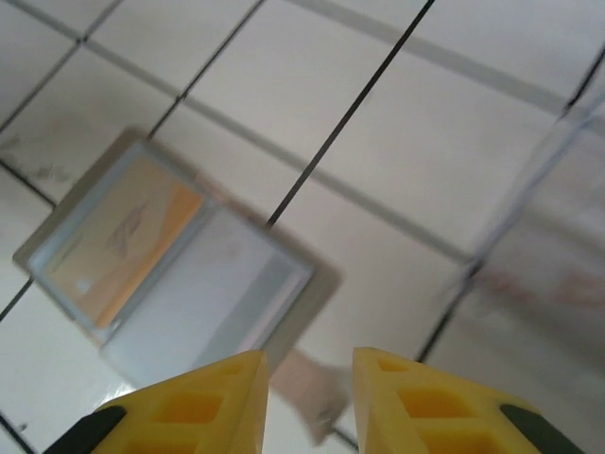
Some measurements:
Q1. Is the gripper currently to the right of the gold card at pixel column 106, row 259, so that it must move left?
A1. yep

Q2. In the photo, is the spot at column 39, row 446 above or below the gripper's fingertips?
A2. below

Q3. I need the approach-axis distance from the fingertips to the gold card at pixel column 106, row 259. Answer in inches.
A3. about 4.1 in

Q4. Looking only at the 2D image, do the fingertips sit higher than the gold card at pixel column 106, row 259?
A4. nope

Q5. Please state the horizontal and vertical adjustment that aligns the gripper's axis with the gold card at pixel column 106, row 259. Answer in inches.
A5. left 4.3 in, down 1.2 in

